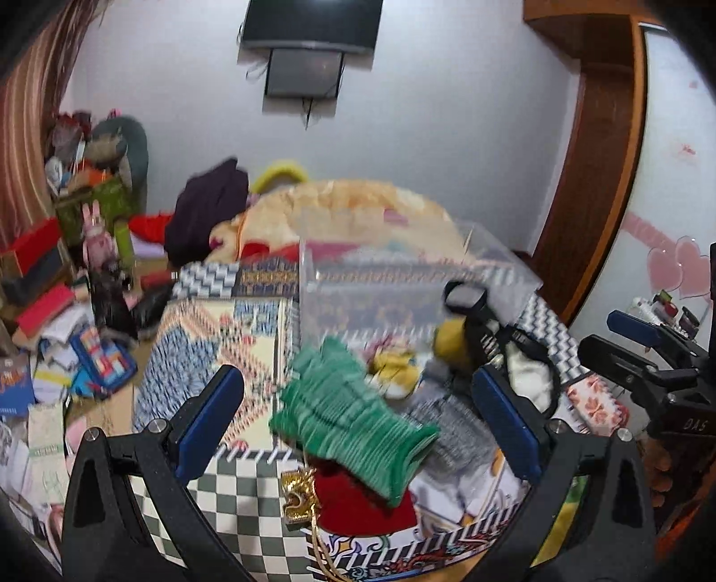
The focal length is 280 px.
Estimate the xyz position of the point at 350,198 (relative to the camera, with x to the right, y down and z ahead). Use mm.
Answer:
(-27, -291, 857)

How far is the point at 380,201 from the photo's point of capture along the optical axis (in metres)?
0.880

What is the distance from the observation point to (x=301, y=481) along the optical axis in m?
0.137

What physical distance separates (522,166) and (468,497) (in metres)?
2.289

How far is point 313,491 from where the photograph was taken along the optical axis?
13.1cm

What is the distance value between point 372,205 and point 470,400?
76.3cm

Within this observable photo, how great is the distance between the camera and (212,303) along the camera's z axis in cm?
28.2

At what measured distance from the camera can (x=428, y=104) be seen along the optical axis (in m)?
1.385

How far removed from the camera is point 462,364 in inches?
8.31

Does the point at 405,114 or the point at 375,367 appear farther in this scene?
the point at 405,114

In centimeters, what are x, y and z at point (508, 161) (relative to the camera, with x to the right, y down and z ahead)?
(113.1, -96.6, 169.8)

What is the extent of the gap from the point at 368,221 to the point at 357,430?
265 millimetres

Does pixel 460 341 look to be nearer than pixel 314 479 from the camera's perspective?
No

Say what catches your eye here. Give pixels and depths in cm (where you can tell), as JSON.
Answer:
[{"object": "red pouch", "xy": [358, 506], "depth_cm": 13.1}, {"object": "wooden door", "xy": [586, 188]}, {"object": "clear plastic bin", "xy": [403, 287]}, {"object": "pink rabbit doll", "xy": [99, 242]}, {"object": "yellow soft toy", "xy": [403, 372], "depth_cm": 18.7}, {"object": "patterned bed cover", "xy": [210, 358], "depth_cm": 22.3}]

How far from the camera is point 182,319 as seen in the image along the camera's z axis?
0.254 metres

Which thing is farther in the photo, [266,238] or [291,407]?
[266,238]

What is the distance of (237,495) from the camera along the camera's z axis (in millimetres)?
133

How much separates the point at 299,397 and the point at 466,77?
196.6 centimetres
